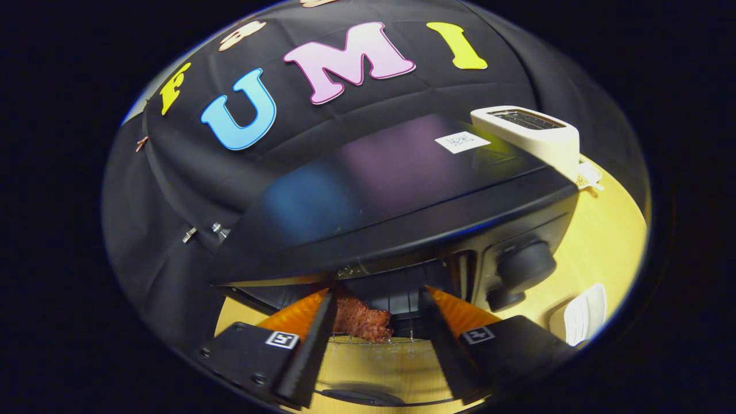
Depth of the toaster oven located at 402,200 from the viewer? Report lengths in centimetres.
About 9.2 cm from the camera.
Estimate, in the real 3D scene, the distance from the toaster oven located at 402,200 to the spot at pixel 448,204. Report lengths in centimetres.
Around 2.4 cm.
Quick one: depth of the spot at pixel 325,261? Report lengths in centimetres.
Depth: 8.2 cm.
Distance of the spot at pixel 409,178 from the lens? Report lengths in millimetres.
I'd estimate 105 mm.
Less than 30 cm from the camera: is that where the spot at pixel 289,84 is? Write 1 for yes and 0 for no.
0
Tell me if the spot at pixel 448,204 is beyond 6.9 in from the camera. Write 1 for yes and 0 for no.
0
